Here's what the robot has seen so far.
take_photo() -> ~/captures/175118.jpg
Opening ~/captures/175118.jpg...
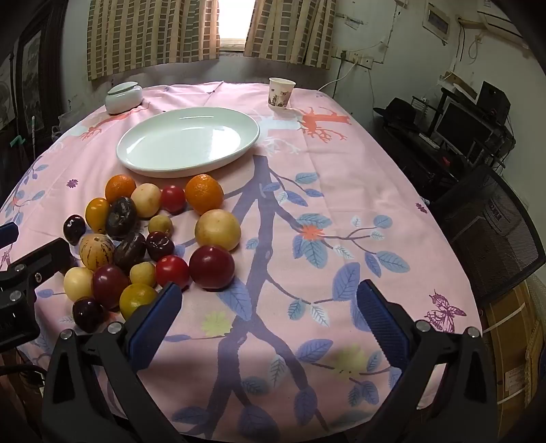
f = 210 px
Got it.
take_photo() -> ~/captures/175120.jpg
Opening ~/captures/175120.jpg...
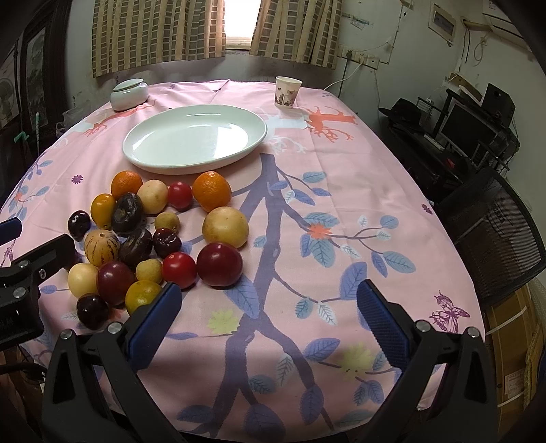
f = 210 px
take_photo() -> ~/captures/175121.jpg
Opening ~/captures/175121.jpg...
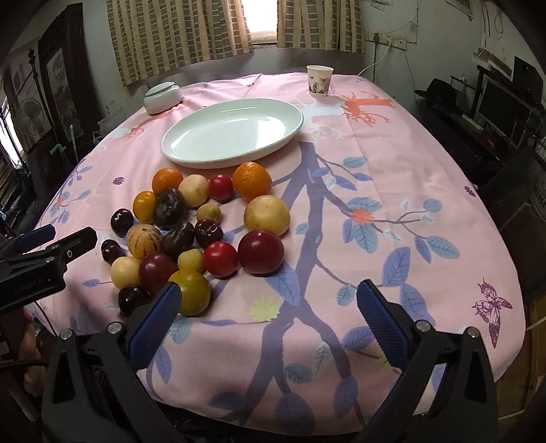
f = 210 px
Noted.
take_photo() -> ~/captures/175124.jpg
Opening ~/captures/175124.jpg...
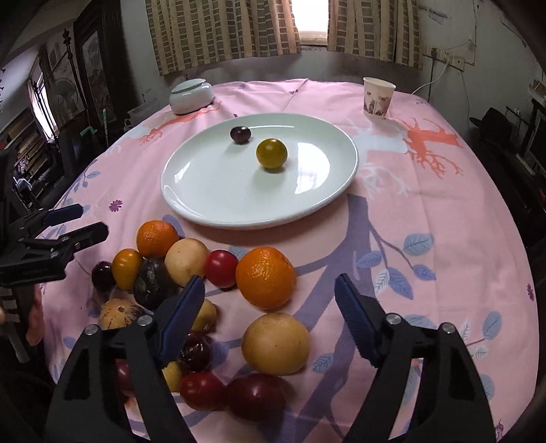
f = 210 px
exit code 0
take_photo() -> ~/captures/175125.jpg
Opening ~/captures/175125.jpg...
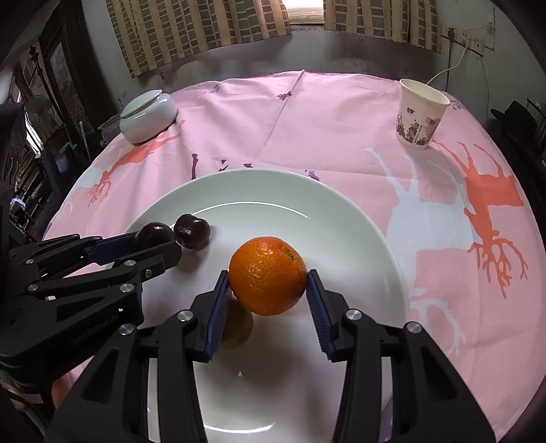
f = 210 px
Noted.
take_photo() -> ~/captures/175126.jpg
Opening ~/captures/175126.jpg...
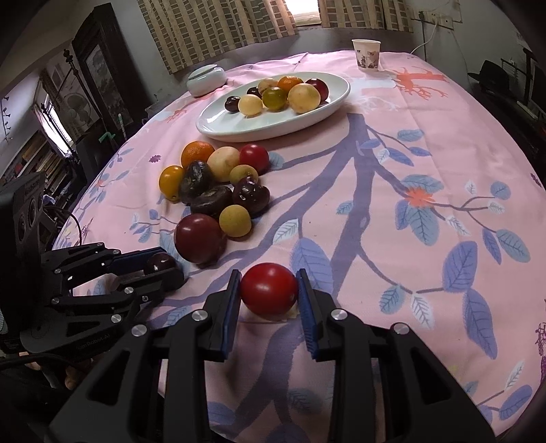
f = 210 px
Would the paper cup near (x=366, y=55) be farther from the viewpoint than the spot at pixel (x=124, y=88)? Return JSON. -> {"estimate": false}
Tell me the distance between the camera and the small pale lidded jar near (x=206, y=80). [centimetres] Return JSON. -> {"estimate_cm": 53.4}
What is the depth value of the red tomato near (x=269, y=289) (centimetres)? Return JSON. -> {"estimate_cm": 10.0}
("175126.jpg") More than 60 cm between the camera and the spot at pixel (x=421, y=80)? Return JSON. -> {"estimate": false}
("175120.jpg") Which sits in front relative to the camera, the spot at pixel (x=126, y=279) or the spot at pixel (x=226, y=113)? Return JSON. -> {"estimate": "spot at pixel (x=126, y=279)"}
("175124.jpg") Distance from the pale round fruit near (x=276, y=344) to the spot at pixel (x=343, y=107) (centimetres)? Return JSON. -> {"estimate_cm": 48.1}
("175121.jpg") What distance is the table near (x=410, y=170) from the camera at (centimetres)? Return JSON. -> {"estimate_cm": 25.5}
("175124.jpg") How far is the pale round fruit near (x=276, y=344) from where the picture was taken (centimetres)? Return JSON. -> {"estimate_cm": 11.3}
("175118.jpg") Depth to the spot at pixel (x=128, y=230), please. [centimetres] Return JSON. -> {"estimate_cm": 19.0}
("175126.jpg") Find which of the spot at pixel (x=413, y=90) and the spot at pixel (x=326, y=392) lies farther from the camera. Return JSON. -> {"estimate": "spot at pixel (x=413, y=90)"}
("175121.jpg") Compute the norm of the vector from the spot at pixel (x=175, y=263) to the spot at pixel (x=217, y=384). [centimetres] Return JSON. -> {"estimate_cm": 11.3}
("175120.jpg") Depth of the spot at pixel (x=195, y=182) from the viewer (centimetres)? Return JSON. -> {"estimate_cm": 22.1}
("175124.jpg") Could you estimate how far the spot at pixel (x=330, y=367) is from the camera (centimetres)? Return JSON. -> {"estimate_cm": 12.0}
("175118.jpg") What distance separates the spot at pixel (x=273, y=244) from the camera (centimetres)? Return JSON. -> {"estimate_cm": 21.9}
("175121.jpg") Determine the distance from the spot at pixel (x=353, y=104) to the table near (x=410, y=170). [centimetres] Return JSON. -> {"estimate_cm": 25.8}
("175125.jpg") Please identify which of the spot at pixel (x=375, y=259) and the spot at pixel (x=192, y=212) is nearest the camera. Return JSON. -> {"estimate": "spot at pixel (x=375, y=259)"}
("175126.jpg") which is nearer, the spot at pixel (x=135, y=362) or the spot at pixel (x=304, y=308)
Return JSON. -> {"estimate": "spot at pixel (x=135, y=362)"}
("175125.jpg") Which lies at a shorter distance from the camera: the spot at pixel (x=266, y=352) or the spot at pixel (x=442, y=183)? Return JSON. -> {"estimate": "spot at pixel (x=266, y=352)"}
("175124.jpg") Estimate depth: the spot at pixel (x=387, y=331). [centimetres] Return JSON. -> {"estimate_cm": 6.4}
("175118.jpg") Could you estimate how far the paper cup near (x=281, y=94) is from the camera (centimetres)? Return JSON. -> {"estimate_cm": 48.0}
